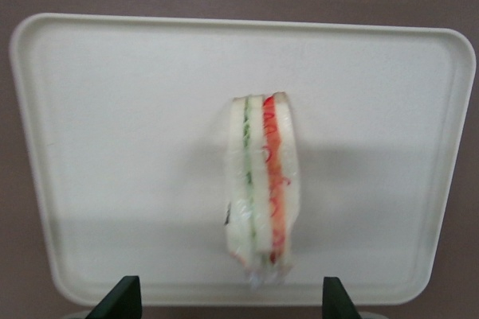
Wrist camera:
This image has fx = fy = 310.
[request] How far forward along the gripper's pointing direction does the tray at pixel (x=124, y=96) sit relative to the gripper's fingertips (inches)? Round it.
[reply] 5
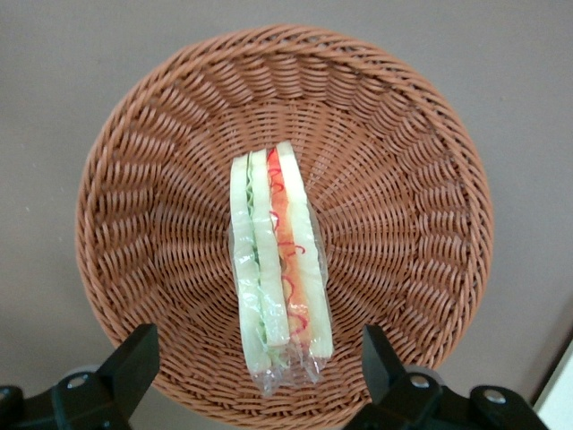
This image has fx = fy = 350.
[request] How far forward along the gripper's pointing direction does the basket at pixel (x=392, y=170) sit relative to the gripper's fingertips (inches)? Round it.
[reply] 5
